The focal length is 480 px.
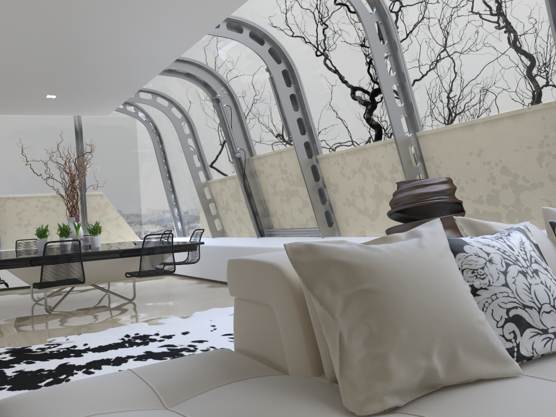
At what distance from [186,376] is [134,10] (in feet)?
11.8

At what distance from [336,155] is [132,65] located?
2.62 meters

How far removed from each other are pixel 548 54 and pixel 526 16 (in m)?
0.33

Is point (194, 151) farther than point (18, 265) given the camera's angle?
Yes

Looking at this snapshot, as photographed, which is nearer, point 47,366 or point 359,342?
point 359,342

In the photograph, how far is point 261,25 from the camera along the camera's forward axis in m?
5.46

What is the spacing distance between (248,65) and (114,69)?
5.50ft

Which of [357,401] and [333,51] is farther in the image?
[333,51]

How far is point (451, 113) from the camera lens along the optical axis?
4307 mm

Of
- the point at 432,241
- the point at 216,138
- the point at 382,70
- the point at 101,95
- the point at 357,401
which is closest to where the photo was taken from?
the point at 357,401

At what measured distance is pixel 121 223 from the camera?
31.9 feet

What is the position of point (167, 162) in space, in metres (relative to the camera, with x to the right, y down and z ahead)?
(-2.23, -0.93, 9.73)

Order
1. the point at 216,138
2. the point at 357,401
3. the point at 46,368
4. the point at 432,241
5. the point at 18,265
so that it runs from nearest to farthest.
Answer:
the point at 357,401 < the point at 432,241 < the point at 46,368 < the point at 18,265 < the point at 216,138

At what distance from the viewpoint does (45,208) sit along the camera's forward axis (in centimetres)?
918

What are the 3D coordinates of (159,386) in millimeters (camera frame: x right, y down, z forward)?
(-388, 582, 1577)

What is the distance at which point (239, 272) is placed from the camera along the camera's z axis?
197 centimetres

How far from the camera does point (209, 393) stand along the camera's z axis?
58.8 inches

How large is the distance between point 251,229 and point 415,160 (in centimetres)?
360

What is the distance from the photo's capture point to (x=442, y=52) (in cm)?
419

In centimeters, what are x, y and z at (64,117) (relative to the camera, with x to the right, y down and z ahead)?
(-391, -167, 880)

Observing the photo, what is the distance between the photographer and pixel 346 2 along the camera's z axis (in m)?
4.65

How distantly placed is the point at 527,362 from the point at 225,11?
384 centimetres

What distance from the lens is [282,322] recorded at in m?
1.72
